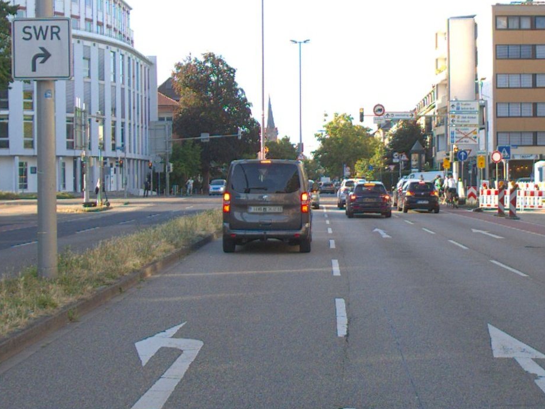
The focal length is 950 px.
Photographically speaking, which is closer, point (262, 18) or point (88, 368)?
point (88, 368)

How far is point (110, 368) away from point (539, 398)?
3.54 metres

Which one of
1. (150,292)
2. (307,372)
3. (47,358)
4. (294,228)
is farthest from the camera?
(294,228)

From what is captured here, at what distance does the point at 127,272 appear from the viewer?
1419cm

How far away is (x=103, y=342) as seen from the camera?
9.23 metres

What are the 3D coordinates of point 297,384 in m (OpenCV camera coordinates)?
(0.20, 1.32, 7.34)

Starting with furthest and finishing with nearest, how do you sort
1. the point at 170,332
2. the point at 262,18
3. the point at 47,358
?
the point at 262,18 > the point at 170,332 > the point at 47,358

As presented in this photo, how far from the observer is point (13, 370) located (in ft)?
26.1

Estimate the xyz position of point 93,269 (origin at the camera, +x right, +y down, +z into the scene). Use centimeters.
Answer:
(-263, 91, 1424)

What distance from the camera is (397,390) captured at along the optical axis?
7.12 m

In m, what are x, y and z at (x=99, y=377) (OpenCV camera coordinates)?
(-1.35, 1.29, 7.63)

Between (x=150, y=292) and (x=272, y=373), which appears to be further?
(x=150, y=292)

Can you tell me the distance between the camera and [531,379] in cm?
742

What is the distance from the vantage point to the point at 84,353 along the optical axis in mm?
8656

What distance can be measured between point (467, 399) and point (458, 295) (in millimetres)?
5983

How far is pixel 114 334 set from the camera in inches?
386

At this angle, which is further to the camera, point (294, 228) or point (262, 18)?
point (262, 18)

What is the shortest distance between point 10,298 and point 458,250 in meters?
12.1

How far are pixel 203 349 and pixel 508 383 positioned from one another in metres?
2.93

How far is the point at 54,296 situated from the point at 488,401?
235 inches

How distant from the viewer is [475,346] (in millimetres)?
8858

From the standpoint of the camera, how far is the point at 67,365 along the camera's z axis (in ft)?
27.0

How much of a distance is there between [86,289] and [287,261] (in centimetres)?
691
